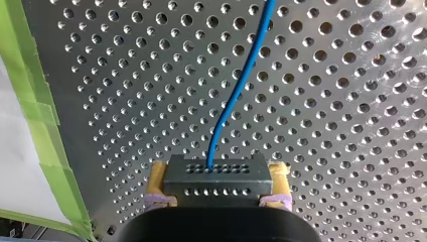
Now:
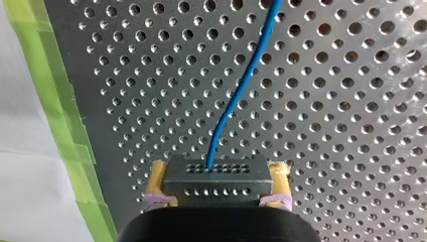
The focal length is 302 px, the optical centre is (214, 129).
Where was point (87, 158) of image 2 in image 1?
[50, 118]
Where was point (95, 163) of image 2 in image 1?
[58, 124]
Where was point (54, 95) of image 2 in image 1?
[16, 48]
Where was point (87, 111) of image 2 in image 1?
[50, 67]
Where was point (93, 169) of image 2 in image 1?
[56, 130]
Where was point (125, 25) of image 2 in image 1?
out of view
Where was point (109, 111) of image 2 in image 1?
[74, 69]
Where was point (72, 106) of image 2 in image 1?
[34, 61]
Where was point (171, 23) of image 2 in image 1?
out of view
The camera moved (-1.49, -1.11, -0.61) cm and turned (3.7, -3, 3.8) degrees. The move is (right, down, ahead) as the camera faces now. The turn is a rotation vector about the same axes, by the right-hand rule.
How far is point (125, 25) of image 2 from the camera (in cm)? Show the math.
In image 1: out of view, so can't triangulate
Depth by eye: about 24.5 cm
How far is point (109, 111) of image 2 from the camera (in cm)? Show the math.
In image 1: (74, 69)
Lens distortion: small
Corrected for the turn = (74, 69) rotated by (-3.7, 3, -3.8) degrees = (91, 99)
Parallax in x = 91 - 109 = -18 px
Pixels from centre = 91 - 214 = -123 px
Depth = (focal length * move right - pixels from centre * move ahead) / parallax = (302 * (-1.49) - (-123) * (-0.61)) / (-18) = (-449.98 - 75.03) / (-18) = -525.01 / (-18) = 29.2 cm
